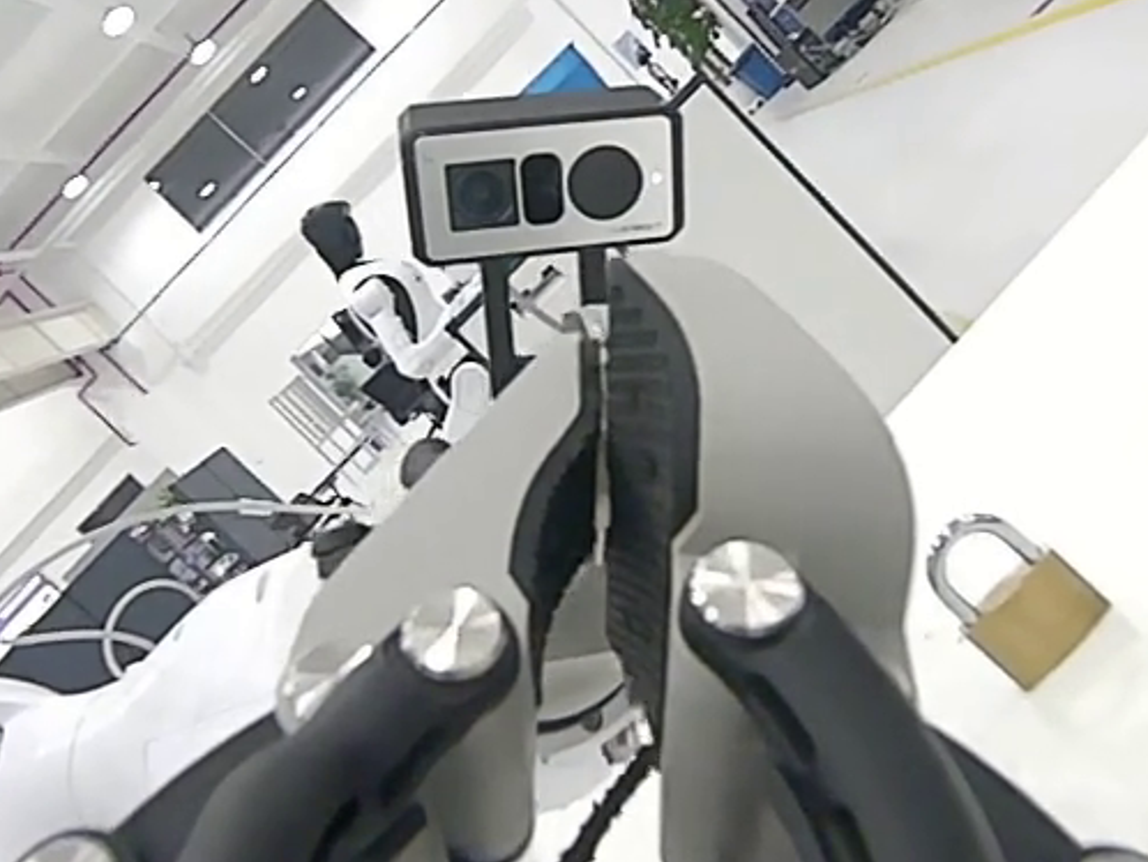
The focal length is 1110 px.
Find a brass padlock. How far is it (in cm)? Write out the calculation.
Pixel: (1045, 611)
Endpoints: (965, 632), (1048, 549)
Size in the image = √((1048 - 965)² + (632 - 549)²) = 117 px
Actual size ≈ 4.2 cm
Depth = focal length × actual size / size in the image = 1110 × 4.2 / 117 = 39.8 cm
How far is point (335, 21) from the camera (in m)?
6.82
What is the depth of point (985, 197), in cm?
328.3
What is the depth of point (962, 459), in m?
0.55
